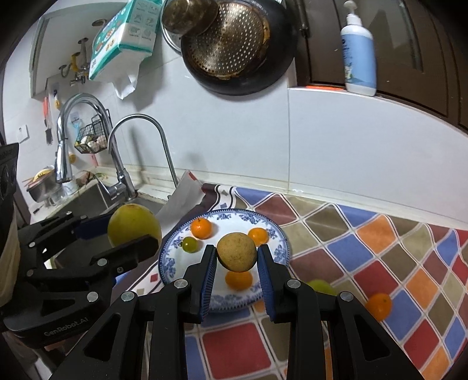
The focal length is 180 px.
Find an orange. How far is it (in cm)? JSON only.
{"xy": [200, 227], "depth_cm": 31.7}
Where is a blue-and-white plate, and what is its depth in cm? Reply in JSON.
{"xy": [174, 260], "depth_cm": 28.4}
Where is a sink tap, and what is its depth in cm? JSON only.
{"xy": [125, 188], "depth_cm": 51.1}
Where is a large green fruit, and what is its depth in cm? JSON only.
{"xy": [132, 221], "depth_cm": 12.5}
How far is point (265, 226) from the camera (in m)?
0.33
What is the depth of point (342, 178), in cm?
29.8
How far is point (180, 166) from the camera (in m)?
0.49
